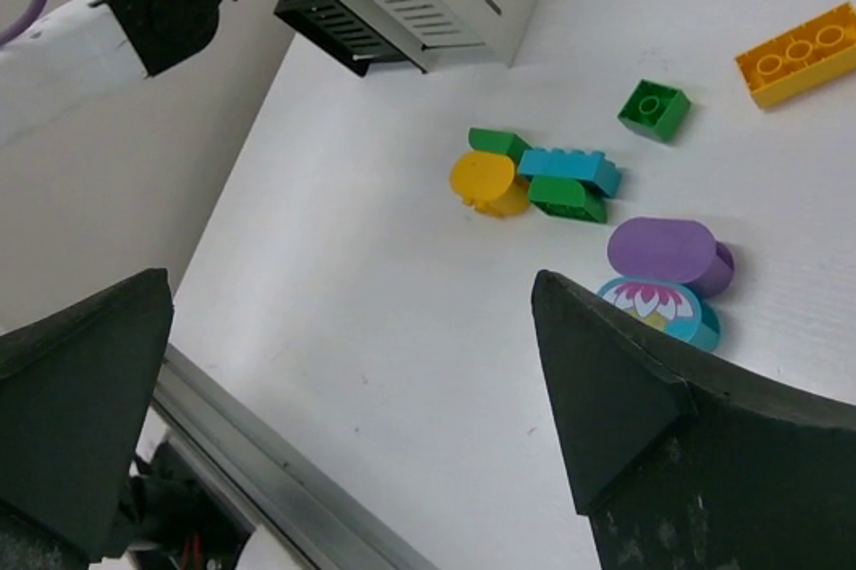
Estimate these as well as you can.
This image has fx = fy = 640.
> If the arms must not cross, with one working from the image's left and the other from its right, which object goes to the right arm, the small green brick seen at (x=483, y=139) or the green lego seen at (x=656, y=110)?
Options: the green lego | the small green brick
the green lego
> From the camera's perspective, should a hand pushing the green lego seen at (x=656, y=110) sideways away from the gripper start on its left or right side?
Options: right | left
left
> Which side of the photo, bottom or top, should a crop start from so that the yellow lego seen at (x=829, y=46) disappears before the small green brick seen at (x=483, y=139)?
Options: top | bottom
top
> Measuring each object's horizontal distance from the right edge of the image, which is farther, the small green brick seen at (x=483, y=139) or the purple lego seen at (x=667, y=249)?
Options: the purple lego | the small green brick
the small green brick
> Were the wrist camera rolled upside down about its lens axis, would the yellow lego seen at (x=829, y=46) show up to the left or right of the purple lego seen at (x=667, y=249)?
Options: left | right
left
> Placing a thin print of this photo face down on a lightbox and looking down through the paper, which side would the yellow lego seen at (x=829, y=46) appear on: right or left?
Options: left | right
left
